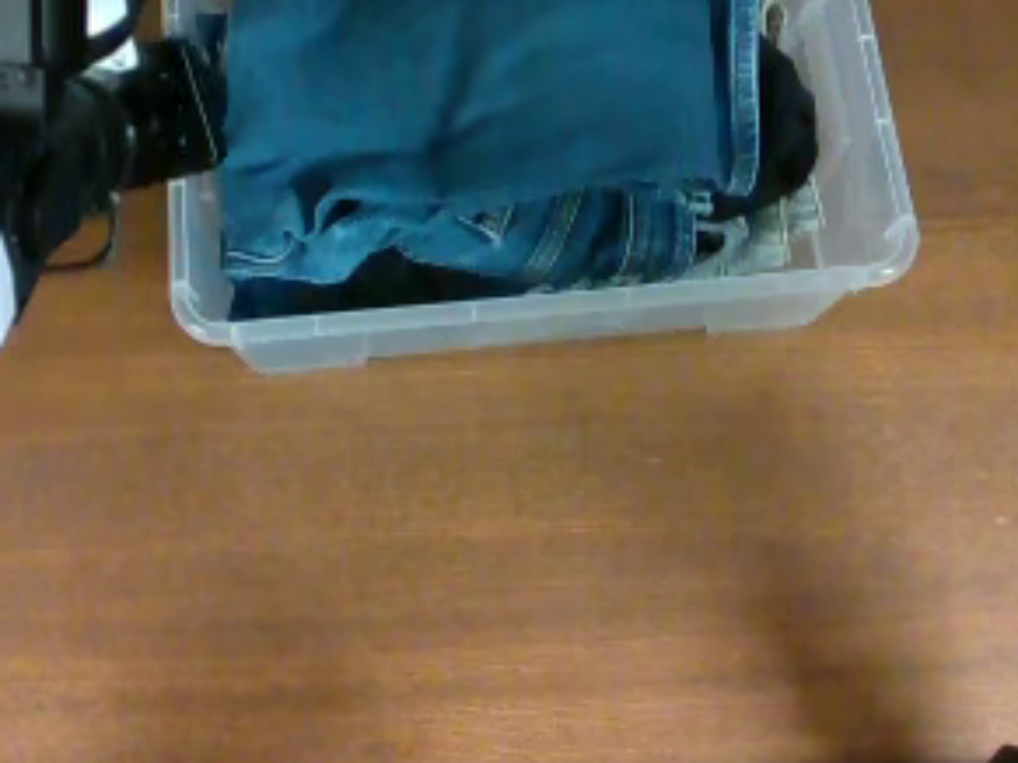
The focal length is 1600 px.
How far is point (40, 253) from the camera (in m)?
0.604
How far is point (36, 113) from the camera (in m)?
0.636
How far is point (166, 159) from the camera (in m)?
0.757
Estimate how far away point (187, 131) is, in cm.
75.1
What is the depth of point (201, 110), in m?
0.747
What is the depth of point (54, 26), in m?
0.652
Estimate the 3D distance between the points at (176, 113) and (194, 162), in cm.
2.4
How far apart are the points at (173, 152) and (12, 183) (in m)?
0.177
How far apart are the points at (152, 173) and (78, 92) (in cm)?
6.8
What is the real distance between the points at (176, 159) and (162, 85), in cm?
3.5
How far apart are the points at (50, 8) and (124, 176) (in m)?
0.107
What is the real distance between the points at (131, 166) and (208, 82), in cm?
10.9
